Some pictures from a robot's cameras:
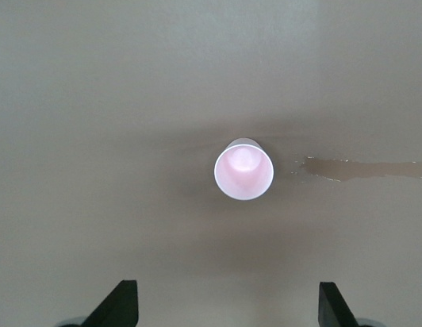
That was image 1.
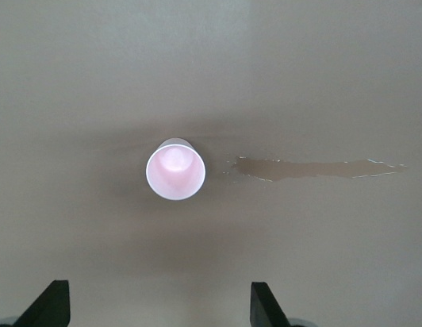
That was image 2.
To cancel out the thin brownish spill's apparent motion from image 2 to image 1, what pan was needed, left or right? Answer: Right
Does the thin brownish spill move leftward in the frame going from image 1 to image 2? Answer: Yes
